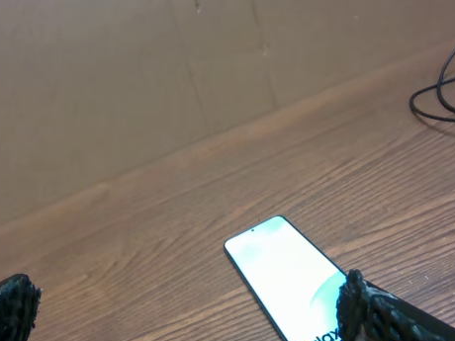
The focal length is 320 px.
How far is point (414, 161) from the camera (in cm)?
37.6
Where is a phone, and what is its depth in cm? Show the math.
Pixel: (291, 275)
Edges: (265, 310), (335, 266)
Span in pixels = sqrt((335 - 265)^2 + (310 - 266)^2) = 83 px
Real span ≈ 7.4 cm
Depth = focal length * real span / span in pixels = 320 * 7.4 / 83 = 28.5 cm
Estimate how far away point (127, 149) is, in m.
0.613
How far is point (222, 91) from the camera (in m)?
0.612
